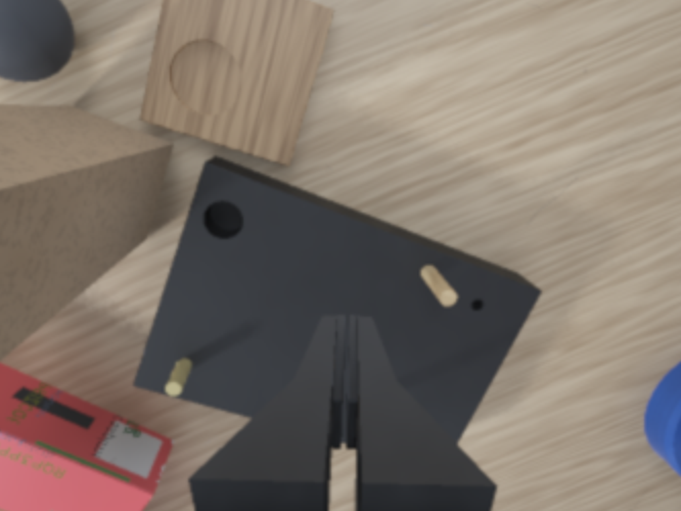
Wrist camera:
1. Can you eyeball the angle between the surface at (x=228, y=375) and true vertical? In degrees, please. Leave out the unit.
90
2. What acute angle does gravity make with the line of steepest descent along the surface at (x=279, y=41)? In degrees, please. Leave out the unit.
90
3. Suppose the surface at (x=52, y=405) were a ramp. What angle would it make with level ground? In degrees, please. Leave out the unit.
90
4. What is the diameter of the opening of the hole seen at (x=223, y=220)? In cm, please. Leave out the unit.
1.7
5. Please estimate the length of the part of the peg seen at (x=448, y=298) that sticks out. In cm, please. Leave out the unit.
3.0
